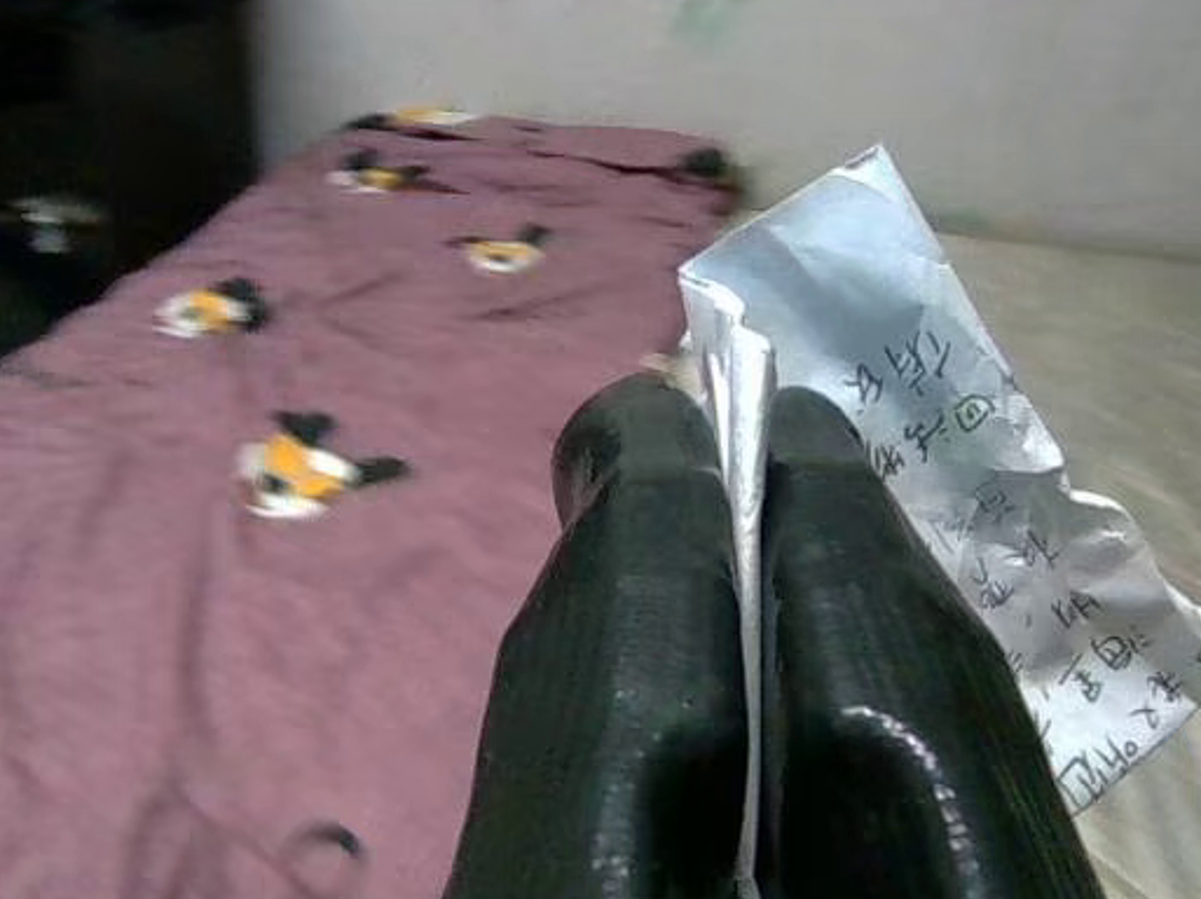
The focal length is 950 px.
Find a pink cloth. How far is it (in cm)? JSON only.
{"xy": [195, 682], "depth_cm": 53.6}
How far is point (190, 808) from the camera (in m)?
0.45
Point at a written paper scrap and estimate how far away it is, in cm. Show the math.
Pixel: (839, 275)
Edge pixels: (749, 226), (1140, 758)
Apparent size = √((1140 - 749)² + (758 - 226)²) = 660 px
True size ≈ 7.9 cm
Depth = focal length · true size / apparent size = 950 · 7.9 / 660 = 11.4 cm
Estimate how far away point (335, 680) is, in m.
0.55
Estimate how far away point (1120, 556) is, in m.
0.12
